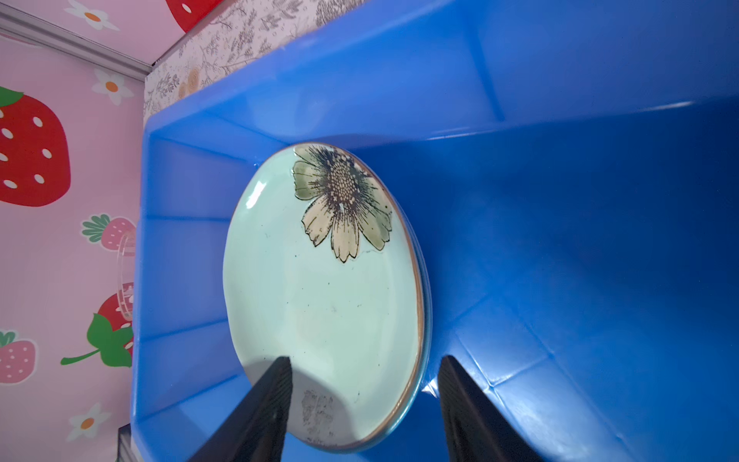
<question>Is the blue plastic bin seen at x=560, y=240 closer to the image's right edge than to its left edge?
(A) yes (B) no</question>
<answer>A</answer>
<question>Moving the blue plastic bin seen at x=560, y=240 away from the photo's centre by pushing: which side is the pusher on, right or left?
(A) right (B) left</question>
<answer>B</answer>
